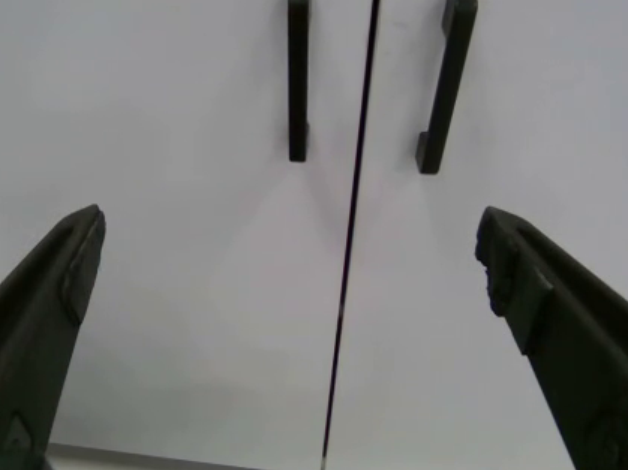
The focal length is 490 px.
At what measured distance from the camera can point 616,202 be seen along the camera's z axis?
34.3cm

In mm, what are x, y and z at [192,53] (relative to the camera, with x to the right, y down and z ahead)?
(-74, -111, 289)

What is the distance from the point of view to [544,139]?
1.041 ft

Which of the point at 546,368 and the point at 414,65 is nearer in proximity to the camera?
the point at 546,368

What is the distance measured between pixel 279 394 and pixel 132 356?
158mm

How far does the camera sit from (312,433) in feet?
1.80

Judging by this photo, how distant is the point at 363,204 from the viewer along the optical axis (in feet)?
1.17

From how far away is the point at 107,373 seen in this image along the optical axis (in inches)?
20.25

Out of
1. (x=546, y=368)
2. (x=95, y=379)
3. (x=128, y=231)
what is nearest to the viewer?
(x=546, y=368)

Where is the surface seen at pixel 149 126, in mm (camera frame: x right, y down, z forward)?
(-113, -74, 322)

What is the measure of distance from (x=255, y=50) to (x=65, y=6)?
115mm

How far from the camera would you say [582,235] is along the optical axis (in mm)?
361

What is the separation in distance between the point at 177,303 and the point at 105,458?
33.4cm

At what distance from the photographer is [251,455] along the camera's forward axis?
59.4cm

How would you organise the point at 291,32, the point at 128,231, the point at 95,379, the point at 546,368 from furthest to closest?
the point at 95,379 > the point at 128,231 > the point at 291,32 > the point at 546,368

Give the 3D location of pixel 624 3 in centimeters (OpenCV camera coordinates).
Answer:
(15.8, -11.9, 26.6)

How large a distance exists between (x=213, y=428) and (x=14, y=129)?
398 mm

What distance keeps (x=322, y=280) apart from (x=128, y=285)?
17.4 cm

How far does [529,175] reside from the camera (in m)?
0.33

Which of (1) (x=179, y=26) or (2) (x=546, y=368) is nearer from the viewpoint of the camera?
(2) (x=546, y=368)

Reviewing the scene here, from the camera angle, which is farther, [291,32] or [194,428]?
[194,428]

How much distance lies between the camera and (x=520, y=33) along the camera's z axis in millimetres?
277

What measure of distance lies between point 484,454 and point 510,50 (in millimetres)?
425
